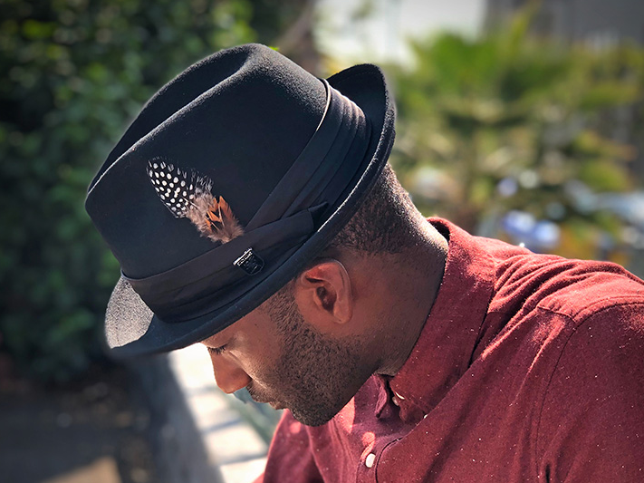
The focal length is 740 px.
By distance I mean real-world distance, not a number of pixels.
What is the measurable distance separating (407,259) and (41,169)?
414cm

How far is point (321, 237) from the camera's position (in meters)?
1.30

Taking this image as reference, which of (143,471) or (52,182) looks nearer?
(143,471)

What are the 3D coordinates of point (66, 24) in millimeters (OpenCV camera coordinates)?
(-1832, -1561, 5405)

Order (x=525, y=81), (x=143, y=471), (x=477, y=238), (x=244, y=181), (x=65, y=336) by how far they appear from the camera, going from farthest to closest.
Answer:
(x=525, y=81)
(x=65, y=336)
(x=143, y=471)
(x=477, y=238)
(x=244, y=181)

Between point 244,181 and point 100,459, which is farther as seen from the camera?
point 100,459

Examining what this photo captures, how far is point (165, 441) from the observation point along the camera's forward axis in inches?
160

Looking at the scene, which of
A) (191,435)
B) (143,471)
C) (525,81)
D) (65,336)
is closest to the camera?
(191,435)

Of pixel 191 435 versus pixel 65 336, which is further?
pixel 65 336

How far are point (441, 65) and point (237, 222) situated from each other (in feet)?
20.3

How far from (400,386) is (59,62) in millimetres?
4428

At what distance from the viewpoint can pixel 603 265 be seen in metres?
1.45

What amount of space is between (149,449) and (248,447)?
198 centimetres

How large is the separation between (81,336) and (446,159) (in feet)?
12.7

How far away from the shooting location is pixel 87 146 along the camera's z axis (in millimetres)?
5093

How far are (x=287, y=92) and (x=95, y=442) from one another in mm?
3896

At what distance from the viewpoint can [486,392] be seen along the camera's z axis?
4.43 ft

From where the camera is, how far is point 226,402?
3.34 meters

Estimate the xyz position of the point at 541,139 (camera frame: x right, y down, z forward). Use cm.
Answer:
(213, -100, 718)

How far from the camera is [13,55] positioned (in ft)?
17.5

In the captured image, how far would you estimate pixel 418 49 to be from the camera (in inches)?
288

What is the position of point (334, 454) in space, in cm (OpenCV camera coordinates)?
(3, 53, 186)

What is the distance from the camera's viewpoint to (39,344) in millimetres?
5412
